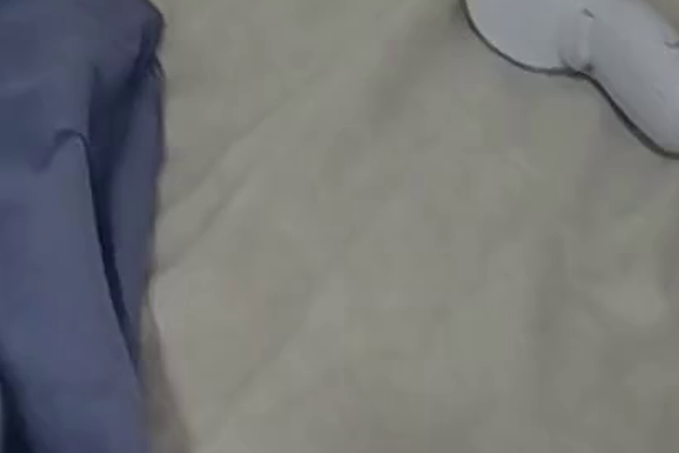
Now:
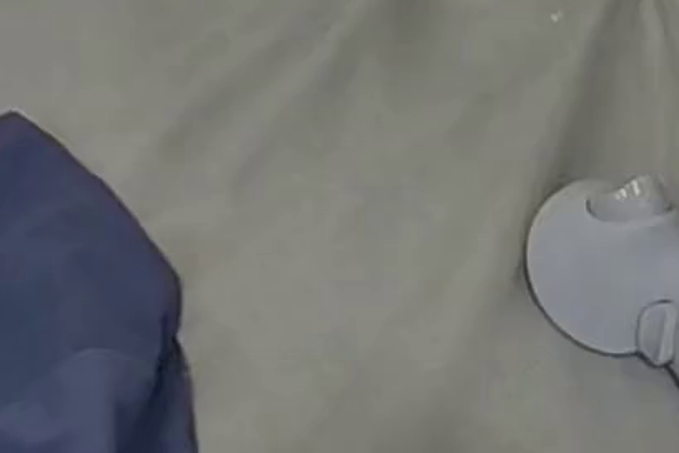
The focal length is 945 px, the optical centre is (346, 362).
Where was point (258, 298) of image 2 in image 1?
[231, 29]
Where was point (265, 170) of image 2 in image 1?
out of view
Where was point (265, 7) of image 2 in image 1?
out of view
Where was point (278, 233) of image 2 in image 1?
out of view
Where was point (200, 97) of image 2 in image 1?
out of view
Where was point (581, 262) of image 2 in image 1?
out of view
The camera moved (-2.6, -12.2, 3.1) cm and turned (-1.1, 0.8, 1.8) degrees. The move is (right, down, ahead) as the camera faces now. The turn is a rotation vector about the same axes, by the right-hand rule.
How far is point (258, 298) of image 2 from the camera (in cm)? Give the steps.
Same point in image 1: (231, 29)
Lens distortion: too large to triangulate
Depth by eye: about 34.6 cm
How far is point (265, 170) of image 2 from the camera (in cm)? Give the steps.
Same point in image 1: out of view, so can't triangulate
Depth by eye: about 39.5 cm
